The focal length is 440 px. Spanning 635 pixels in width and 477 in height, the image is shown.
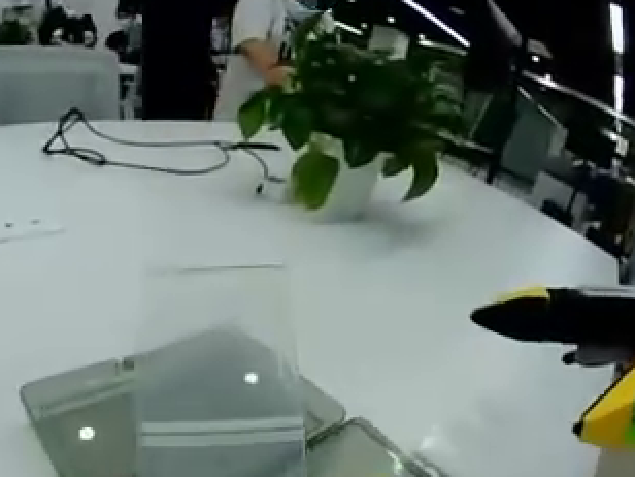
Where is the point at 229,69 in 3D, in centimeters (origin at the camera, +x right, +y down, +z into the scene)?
(-30.9, -66.1, 157.8)

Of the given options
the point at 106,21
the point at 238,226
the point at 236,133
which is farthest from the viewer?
the point at 106,21

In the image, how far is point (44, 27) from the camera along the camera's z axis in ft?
9.545

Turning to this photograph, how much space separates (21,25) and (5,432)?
316.8 centimetres

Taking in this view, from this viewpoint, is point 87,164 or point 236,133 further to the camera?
point 236,133

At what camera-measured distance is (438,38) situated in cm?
510.4

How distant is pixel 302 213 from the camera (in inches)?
26.78

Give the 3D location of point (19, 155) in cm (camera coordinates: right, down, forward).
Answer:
(-50.3, -16.1, 61.9)

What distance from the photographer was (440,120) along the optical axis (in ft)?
2.070

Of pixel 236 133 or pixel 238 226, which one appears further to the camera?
pixel 236 133

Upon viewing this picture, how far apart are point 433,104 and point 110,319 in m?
0.538

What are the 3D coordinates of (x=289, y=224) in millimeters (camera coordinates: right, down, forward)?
(-39, -21, 623)

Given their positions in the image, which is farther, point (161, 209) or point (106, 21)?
point (106, 21)

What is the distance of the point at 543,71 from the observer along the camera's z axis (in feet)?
15.980

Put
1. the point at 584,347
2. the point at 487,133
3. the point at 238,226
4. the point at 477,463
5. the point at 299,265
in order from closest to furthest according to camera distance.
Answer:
the point at 584,347, the point at 477,463, the point at 299,265, the point at 238,226, the point at 487,133

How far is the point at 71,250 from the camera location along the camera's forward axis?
0.393 metres

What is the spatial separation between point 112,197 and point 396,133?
410 mm

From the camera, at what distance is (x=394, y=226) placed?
0.770 m

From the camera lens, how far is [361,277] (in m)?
0.529

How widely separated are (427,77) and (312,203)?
0.271 m

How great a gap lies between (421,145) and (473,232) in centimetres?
38.0

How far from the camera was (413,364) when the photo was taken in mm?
392

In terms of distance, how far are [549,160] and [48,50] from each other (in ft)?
18.913
